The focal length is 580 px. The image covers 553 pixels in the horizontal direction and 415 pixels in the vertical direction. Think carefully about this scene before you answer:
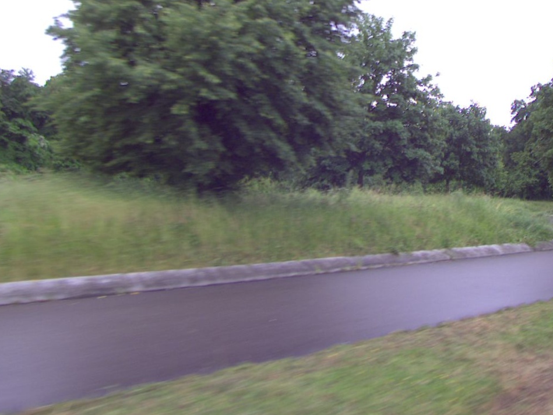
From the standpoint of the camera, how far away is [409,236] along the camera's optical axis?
12.2 m

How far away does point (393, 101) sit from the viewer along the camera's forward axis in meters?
26.5

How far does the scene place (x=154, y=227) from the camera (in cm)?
931

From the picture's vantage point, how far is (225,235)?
964cm

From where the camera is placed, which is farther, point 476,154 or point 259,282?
point 476,154

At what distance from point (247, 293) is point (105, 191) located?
3.72 meters

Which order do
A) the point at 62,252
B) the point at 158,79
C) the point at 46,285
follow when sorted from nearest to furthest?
the point at 46,285
the point at 62,252
the point at 158,79

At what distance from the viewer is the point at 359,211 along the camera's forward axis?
12.2 meters

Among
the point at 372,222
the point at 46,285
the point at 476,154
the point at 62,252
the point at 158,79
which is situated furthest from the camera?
the point at 476,154

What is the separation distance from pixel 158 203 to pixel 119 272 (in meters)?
2.55

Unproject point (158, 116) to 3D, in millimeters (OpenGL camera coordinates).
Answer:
(-2343, 1771, -11836)

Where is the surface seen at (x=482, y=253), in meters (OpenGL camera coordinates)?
(4.81, -1.03, -13.18)

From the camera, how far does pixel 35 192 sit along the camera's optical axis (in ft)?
31.8

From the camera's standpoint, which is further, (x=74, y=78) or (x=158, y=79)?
(x=74, y=78)

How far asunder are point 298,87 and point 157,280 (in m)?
4.20

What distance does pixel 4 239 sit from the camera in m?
7.74

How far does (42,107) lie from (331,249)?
6.14m

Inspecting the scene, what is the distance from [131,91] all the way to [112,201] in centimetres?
174

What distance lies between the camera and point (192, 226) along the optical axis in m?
9.72

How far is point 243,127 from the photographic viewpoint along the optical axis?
10285mm

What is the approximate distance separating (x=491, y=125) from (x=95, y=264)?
131 ft

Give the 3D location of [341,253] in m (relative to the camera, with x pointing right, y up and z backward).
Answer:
(1.22, -0.82, -10.72)

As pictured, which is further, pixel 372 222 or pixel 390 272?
pixel 372 222
